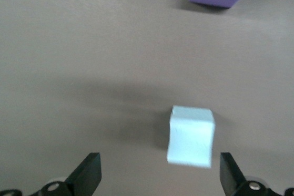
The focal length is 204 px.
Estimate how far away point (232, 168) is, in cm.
12.4
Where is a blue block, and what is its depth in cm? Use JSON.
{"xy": [191, 135], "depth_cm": 25.9}
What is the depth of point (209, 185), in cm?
34.1
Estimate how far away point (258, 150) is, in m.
0.321
